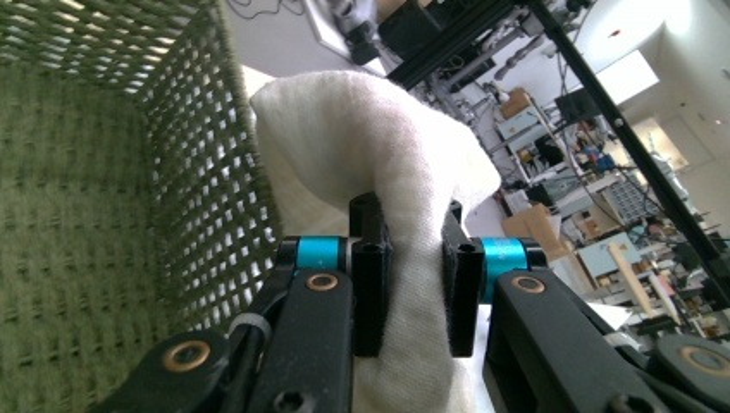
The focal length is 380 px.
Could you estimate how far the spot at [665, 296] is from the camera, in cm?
Roughly 413.2 centimeters
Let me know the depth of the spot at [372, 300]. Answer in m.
Roughly 0.082 meters
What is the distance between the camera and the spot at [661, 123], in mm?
Roughly 4405 millimeters
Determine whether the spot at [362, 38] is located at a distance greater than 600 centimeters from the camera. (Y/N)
N
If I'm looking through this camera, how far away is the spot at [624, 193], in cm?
Roughly 437.6 centimeters
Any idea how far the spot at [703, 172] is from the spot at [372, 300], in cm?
Roughly 544.9 centimeters
